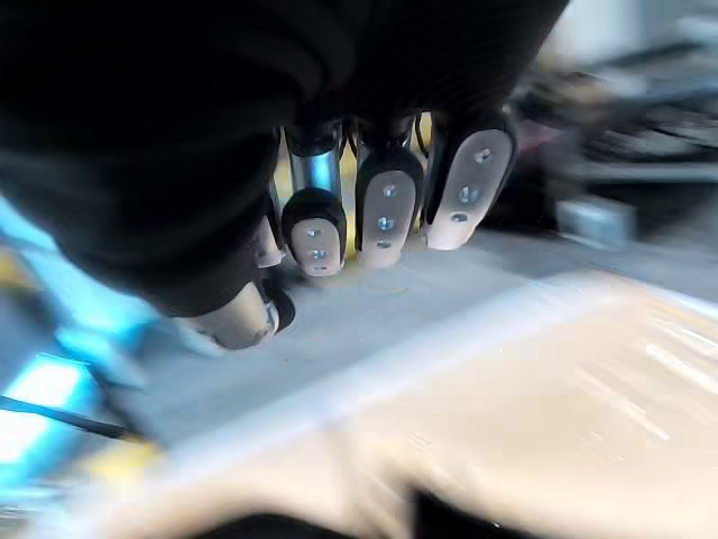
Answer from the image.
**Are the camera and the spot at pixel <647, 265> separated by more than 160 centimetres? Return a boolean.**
False

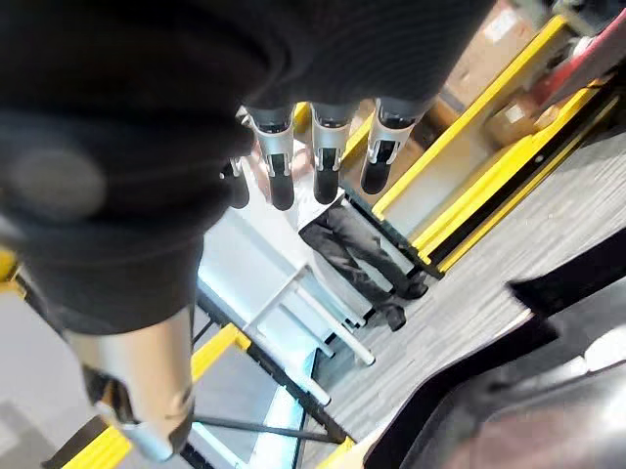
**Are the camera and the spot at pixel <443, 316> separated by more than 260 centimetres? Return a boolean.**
False

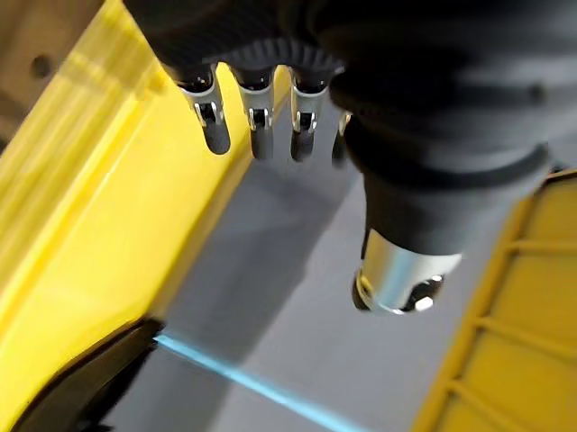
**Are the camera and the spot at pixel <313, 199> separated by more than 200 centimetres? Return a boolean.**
False

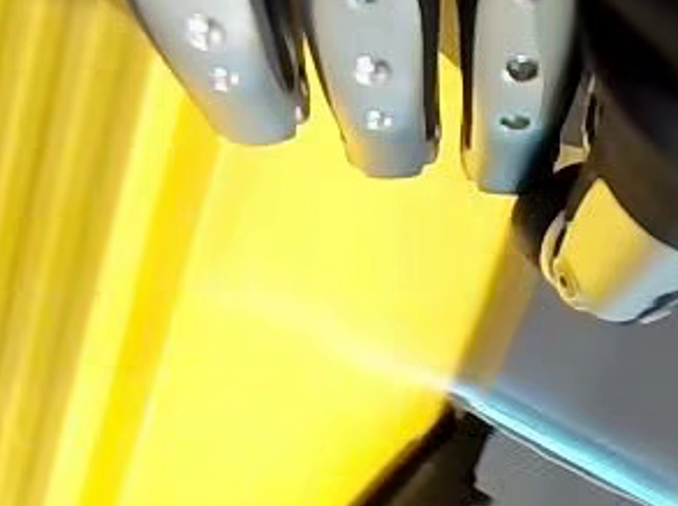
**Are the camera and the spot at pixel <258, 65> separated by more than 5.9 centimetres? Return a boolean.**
True

